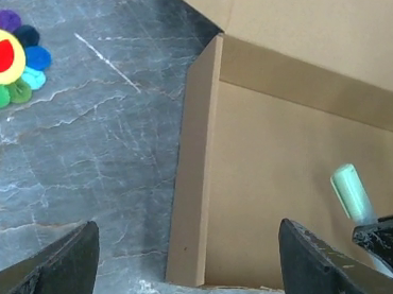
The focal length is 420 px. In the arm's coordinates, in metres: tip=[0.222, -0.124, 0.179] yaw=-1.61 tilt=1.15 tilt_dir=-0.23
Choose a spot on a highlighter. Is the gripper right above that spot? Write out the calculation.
Highlighter: at (354, 192)
Spot straight below the gripper: (99, 255)
Error right in the image: about 0.193 m
Error up in the image: about 0.051 m
Image right, in the arm's axes = (cos(yaw), sin(yaw)) = (cos(-1.61), sin(-1.61)) = (-0.039, -0.999)
Image up, in the arm's axes = (-sin(yaw), cos(yaw)) = (0.999, -0.039)
Move = error right * image right + error up * image up = 0.193 * (-0.039, -0.999) + 0.051 * (0.999, -0.039) = (0.043, -0.195) m
Target = tip + move = (0.222, -0.124) + (0.043, -0.195) = (0.265, -0.319) m
Distance to move = sqrt(0.043^2 + (-0.195)^2) = 0.200 m
Lined up (within 0.02 m)? 0.200 >= 0.02, so no
